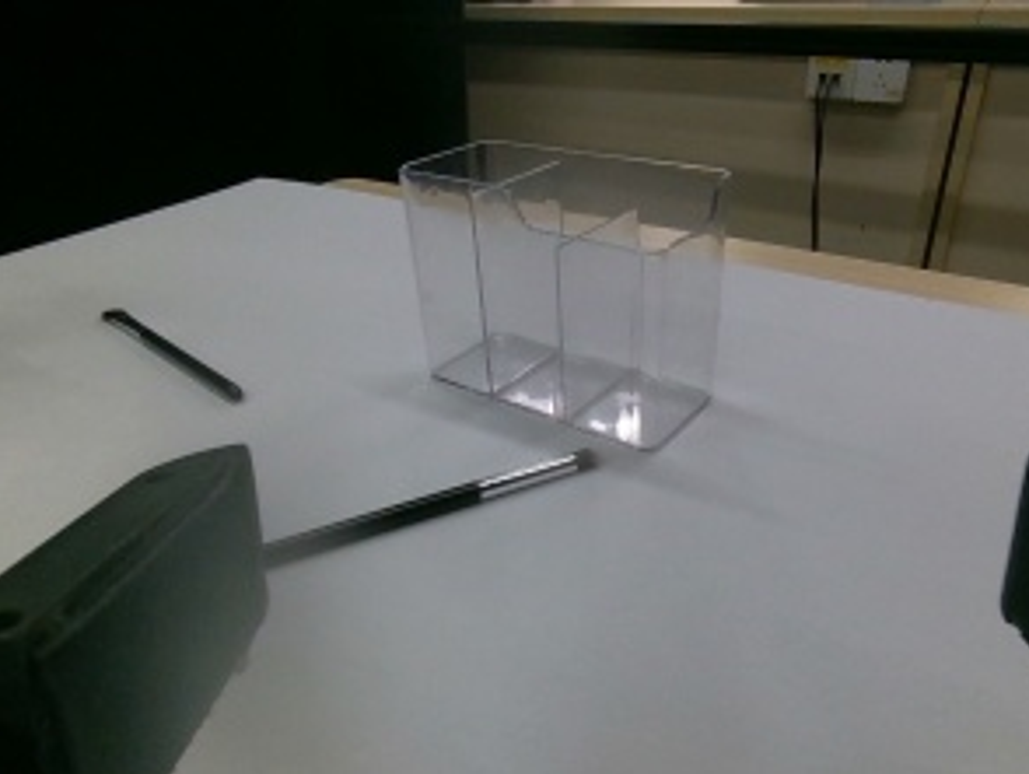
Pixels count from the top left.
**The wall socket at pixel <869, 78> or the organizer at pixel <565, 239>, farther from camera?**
The wall socket

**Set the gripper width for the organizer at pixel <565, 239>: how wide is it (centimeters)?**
13.0 centimeters

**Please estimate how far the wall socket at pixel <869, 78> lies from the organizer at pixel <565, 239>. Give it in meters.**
1.283 meters

